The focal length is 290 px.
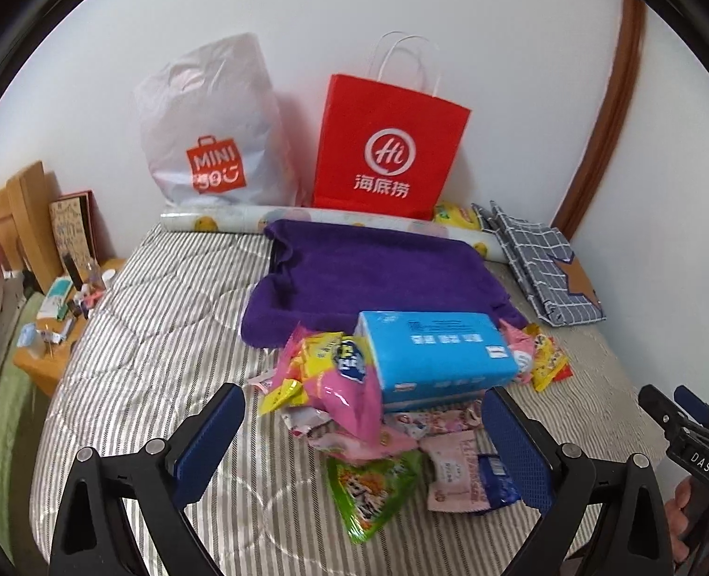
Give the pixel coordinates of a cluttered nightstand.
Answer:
(53, 324)

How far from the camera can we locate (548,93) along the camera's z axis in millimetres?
445

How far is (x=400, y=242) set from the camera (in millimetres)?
477

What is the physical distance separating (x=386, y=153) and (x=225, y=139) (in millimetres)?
258

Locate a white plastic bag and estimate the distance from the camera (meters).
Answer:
[212,132], 0.342 meters

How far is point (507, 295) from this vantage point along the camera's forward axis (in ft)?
1.270

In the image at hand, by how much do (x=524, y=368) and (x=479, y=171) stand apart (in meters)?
0.493

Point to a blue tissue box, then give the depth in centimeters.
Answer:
(432, 352), 24.4 centimeters

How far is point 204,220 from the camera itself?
15.90 inches

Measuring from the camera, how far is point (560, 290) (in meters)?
0.473

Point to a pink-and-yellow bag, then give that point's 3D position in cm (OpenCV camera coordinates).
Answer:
(334, 375), at (-1.4, 5.8, 18.5)

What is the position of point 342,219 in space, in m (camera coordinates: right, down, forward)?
(-0.020, -0.110, 0.454)

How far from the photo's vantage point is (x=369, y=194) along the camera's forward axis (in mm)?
496

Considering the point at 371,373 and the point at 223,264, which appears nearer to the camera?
the point at 371,373

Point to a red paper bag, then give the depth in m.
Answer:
(385,146), 0.440 m

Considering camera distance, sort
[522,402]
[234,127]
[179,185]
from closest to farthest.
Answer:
[522,402]
[234,127]
[179,185]

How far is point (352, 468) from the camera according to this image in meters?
0.188

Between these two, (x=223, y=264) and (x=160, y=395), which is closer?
(x=160, y=395)

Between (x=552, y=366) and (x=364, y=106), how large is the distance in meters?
0.466

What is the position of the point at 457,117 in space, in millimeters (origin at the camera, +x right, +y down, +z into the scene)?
(169, -288, 399)

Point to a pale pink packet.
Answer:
(451,469)

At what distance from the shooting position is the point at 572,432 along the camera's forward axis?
253mm

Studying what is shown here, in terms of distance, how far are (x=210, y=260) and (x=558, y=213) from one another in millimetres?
870
